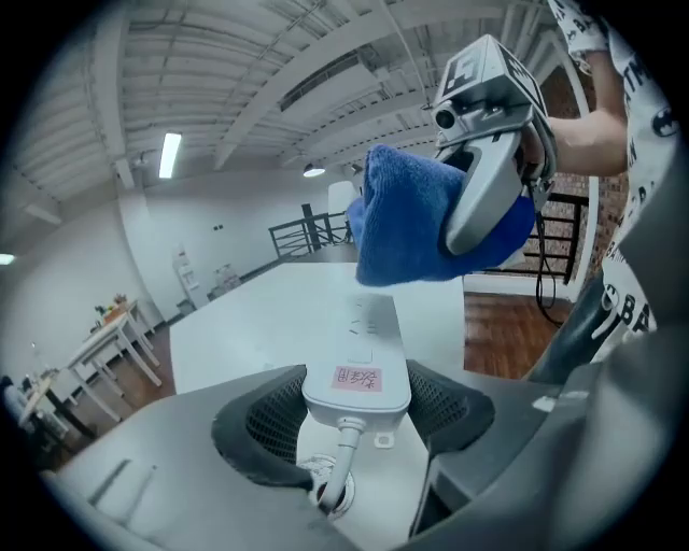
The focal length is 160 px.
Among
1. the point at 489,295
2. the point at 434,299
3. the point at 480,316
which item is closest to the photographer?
the point at 434,299

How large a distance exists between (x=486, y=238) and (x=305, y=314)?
34.2 centimetres

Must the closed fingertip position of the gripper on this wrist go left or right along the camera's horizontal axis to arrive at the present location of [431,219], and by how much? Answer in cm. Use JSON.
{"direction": "right", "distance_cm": 4.0}

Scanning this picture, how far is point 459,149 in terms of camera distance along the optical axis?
0.105 metres

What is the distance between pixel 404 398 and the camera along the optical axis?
0.206 feet

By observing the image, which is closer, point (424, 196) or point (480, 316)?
point (424, 196)

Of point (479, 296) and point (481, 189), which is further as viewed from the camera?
point (479, 296)

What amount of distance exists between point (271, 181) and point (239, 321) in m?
4.227

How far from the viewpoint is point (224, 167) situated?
2.583m

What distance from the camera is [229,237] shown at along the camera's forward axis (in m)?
2.911

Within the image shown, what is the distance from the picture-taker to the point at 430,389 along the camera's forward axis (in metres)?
0.060

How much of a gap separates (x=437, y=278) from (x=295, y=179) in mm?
4794

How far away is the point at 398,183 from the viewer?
0.075m

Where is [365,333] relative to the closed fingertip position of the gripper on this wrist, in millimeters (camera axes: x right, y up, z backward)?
(4, 13, -2)

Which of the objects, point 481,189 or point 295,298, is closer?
point 481,189

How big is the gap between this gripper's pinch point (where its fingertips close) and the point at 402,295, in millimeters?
249

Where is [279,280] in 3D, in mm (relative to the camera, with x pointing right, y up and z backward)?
(-265, -13, -595)

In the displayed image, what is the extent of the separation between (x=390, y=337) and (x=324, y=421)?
0.066 meters

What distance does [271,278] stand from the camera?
646 millimetres

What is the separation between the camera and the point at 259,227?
335.3cm

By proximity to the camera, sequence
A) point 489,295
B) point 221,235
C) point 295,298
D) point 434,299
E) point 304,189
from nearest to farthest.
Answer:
1. point 434,299
2. point 295,298
3. point 489,295
4. point 221,235
5. point 304,189

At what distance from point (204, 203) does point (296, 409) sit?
398.2 cm

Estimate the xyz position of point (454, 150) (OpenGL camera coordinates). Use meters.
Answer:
(0.096, 0.114, -0.108)

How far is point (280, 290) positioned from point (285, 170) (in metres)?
4.432

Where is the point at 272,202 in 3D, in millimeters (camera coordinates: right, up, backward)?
(-1821, 1795, -3514)

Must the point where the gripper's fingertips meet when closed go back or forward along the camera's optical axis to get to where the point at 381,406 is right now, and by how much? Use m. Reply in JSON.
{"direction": "back", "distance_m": 0.049}

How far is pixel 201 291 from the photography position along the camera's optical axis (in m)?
2.453
